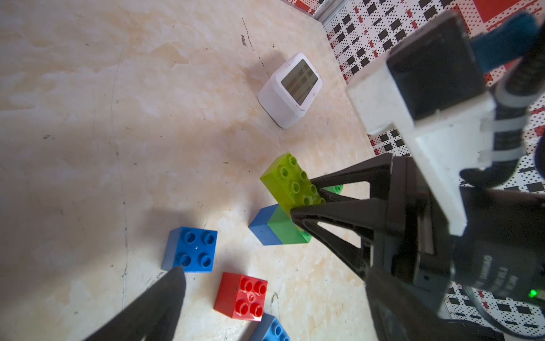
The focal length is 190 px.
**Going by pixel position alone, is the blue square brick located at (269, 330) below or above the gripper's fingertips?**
Below.

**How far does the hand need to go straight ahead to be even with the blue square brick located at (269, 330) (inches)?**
Roughly 1.7 in.

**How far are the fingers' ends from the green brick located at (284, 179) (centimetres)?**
Roughly 8.0 cm.

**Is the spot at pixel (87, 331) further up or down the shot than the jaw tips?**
Down.

